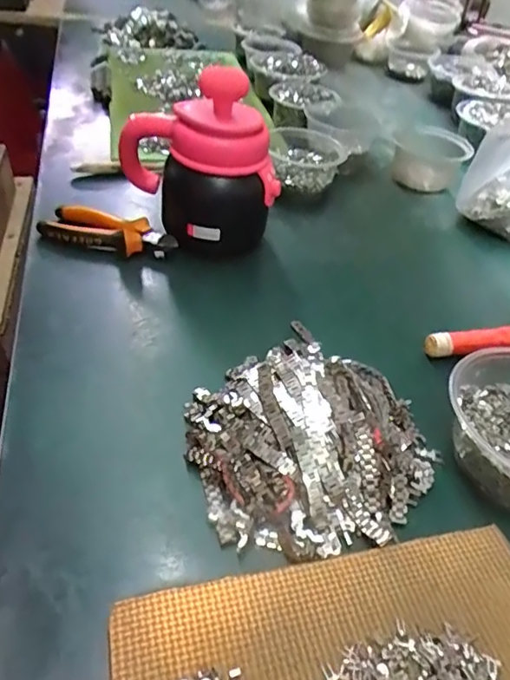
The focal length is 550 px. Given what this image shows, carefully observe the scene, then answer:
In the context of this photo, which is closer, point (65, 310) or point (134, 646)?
point (134, 646)

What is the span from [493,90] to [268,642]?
962 mm

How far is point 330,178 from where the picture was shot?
0.71 m

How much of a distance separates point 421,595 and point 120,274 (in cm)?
39.9

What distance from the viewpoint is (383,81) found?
112.8 centimetres

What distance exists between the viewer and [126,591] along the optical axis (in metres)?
0.33

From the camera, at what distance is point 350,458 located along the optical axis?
385 millimetres

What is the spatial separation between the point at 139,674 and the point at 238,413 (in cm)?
17.5

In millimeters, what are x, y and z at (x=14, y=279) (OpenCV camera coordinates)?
(-250, -63, 567)

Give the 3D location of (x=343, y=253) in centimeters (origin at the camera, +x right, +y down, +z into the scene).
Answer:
(10.2, -10.0, 63.5)

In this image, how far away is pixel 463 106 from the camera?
89.0 centimetres

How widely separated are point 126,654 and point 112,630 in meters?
0.01

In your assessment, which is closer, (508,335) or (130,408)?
(130,408)

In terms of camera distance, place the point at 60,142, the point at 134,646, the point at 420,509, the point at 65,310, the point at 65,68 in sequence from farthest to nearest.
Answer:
the point at 65,68
the point at 60,142
the point at 65,310
the point at 420,509
the point at 134,646

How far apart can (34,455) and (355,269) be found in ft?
1.27

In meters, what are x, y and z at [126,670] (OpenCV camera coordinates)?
(-0.068, 0.176, 0.290)

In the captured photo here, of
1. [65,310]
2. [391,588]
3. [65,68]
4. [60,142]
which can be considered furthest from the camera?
[65,68]

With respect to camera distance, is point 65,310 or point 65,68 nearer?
point 65,310

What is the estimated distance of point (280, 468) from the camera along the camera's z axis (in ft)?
1.22

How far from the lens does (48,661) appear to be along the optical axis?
29.6cm

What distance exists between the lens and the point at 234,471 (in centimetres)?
38.3

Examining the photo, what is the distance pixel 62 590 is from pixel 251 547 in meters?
0.12

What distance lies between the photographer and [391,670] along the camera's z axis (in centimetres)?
30.4
